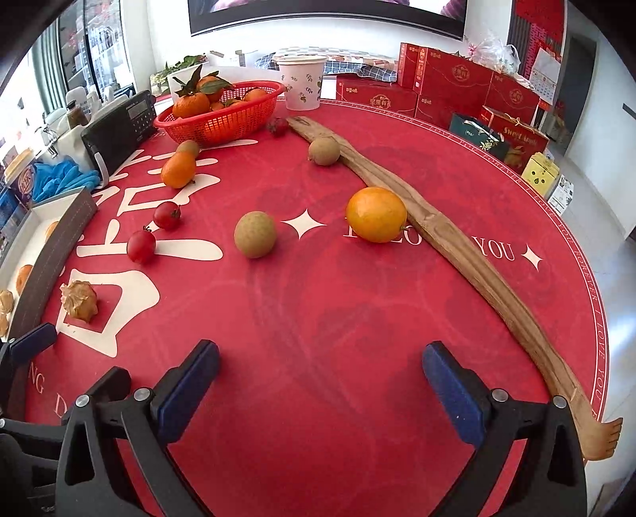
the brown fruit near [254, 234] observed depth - 13.2cm.
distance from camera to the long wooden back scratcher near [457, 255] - 14.0cm.
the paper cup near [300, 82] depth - 26.4cm.
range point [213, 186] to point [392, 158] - 17.5cm.
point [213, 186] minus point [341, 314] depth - 6.6cm.
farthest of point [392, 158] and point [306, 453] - Point [392, 158].
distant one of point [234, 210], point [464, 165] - Point [464, 165].
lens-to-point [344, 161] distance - 20.6cm.
